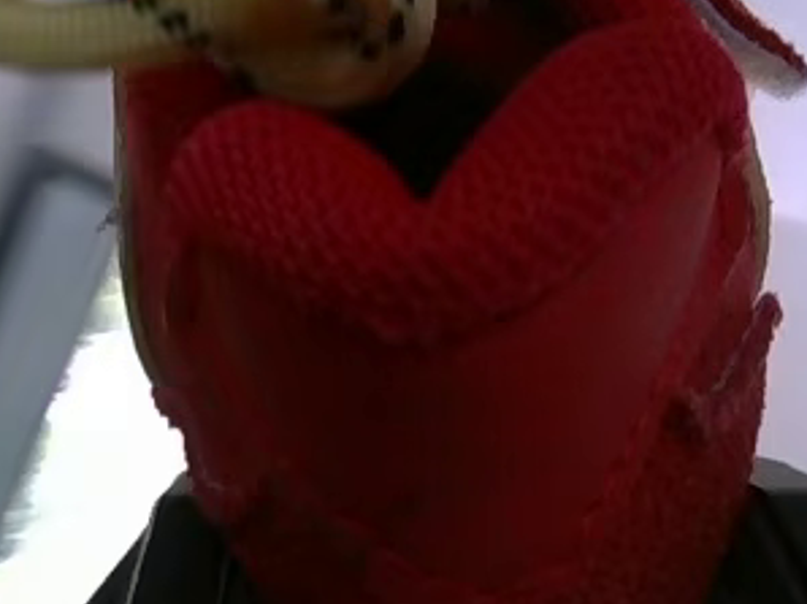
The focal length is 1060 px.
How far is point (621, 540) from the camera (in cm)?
7.6
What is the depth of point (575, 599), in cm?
7.7
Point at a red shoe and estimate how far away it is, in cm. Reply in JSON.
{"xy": [456, 323], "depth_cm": 6.2}
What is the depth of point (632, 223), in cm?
6.3
